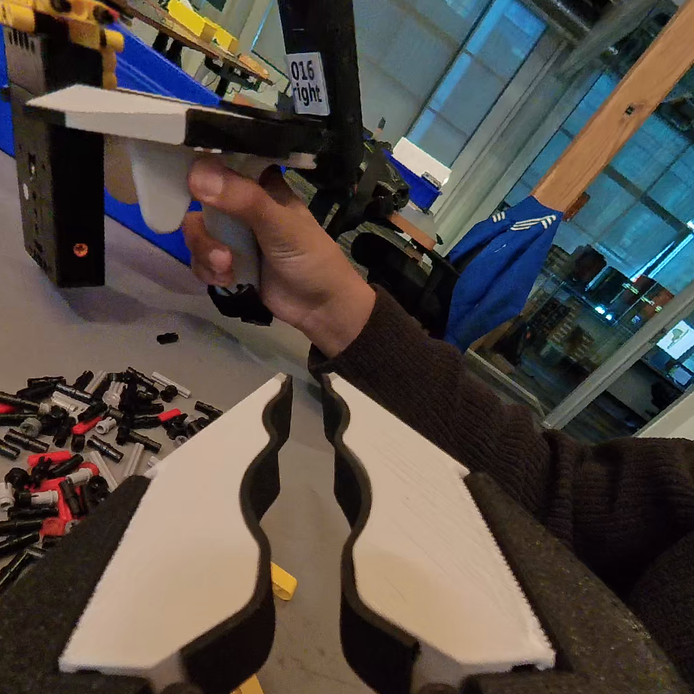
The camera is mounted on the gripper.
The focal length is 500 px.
How much distance separates the camera from point x=639, y=74, in centimetres? Return JSON.
=> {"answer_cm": 252.7}
Which lies at the greater depth: point x=195, y=469 or point x=323, y=491? Return JSON.
=> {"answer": "point x=323, y=491"}
camera to point x=236, y=375 longer than camera to point x=47, y=31? Return JSON.
=> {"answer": true}
Say the depth of point x=203, y=613. In centimetres, please. Return JSON.
=> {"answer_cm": 6.2}
Distance of point x=675, y=639 from the lens, in centimetres? Return JSON.
=> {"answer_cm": 24.0}
